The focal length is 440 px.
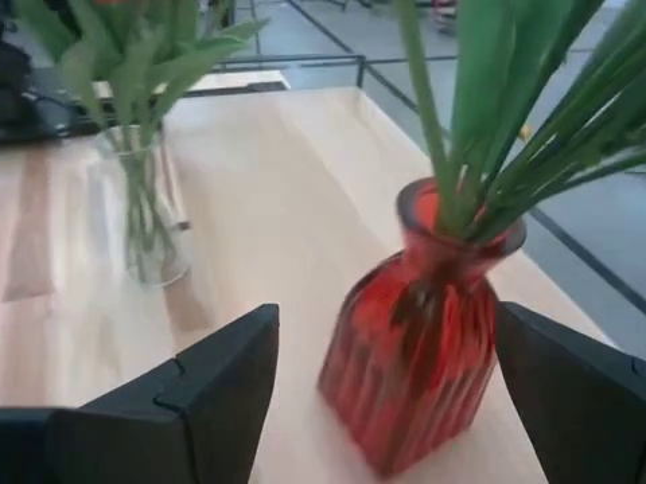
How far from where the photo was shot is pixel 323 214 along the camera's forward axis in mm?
294

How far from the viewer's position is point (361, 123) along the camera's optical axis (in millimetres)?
397

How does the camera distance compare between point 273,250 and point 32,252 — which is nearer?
point 273,250

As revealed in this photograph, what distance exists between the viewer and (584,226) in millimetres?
1957

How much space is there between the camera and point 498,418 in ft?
0.632

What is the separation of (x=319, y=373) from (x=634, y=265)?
205.3cm

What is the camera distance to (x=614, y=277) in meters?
1.703

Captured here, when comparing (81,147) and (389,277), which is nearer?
(389,277)

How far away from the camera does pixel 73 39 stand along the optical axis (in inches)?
9.63

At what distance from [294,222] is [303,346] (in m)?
0.095

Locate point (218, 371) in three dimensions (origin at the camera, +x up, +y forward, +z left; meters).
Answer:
(-0.021, 0.070, 0.017)

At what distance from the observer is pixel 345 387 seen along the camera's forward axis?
0.577 feet

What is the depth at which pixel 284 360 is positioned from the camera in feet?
0.682

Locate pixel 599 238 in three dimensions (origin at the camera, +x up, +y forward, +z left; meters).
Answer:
(0.015, 1.893, -1.249)

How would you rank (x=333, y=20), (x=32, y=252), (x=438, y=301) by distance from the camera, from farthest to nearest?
(x=333, y=20) → (x=32, y=252) → (x=438, y=301)

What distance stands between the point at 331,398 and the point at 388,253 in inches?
4.20

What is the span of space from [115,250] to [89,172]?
0.506 feet
